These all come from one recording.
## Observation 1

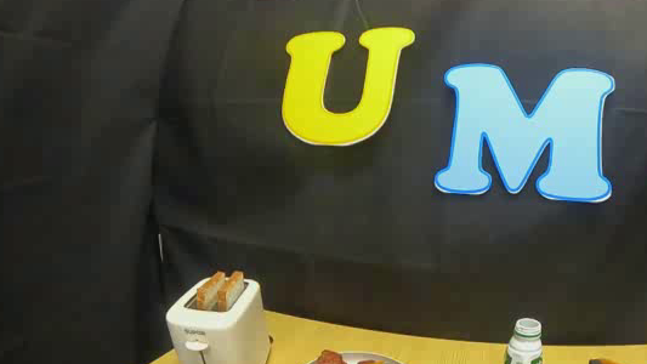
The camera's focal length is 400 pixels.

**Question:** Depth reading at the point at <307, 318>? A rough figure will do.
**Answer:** about 95 centimetres

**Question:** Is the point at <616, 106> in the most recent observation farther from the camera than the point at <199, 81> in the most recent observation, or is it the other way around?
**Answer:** the point at <199, 81> in the most recent observation

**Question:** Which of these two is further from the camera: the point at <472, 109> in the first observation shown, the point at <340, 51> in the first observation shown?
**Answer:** the point at <340, 51> in the first observation shown

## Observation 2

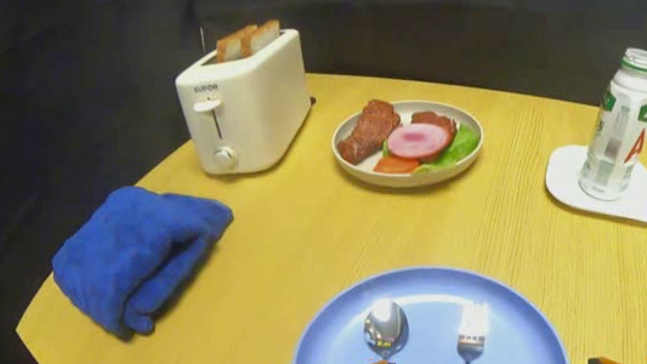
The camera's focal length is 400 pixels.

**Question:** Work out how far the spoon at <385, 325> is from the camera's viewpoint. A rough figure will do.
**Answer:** about 29 centimetres

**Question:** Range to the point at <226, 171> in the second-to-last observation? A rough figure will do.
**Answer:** about 104 centimetres

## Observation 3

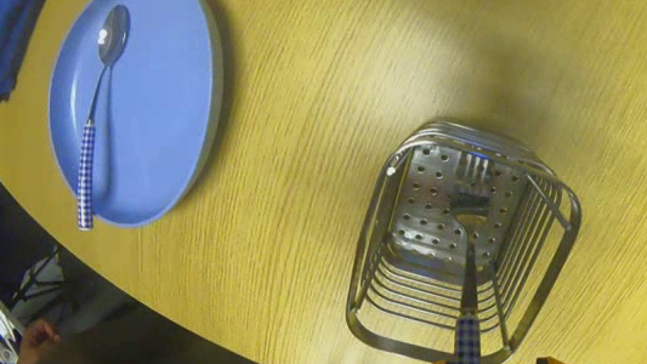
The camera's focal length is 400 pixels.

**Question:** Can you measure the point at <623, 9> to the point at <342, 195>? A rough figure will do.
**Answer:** about 23 centimetres

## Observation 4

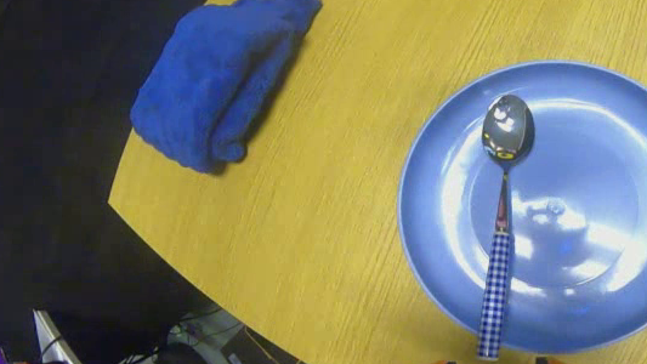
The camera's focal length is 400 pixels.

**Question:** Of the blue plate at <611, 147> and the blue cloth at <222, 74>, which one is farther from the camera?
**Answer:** the blue cloth

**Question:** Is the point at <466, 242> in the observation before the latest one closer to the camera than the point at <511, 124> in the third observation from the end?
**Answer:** yes

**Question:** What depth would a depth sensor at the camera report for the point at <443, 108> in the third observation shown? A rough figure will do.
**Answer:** about 23 centimetres

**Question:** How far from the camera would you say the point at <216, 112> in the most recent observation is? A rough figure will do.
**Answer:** about 34 centimetres

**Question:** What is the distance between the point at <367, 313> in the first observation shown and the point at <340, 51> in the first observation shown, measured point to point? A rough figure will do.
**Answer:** about 69 centimetres

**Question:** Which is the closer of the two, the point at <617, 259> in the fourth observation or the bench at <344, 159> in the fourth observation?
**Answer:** the point at <617, 259> in the fourth observation

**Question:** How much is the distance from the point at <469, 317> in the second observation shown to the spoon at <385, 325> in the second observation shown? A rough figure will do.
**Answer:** about 7 centimetres

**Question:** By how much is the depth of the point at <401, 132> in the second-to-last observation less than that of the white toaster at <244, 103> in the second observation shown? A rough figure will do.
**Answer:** 24 centimetres

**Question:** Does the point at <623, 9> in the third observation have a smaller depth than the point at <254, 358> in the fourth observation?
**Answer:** yes

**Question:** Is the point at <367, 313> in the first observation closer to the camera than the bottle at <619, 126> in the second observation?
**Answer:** no

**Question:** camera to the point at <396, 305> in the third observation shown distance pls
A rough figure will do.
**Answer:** about 28 centimetres

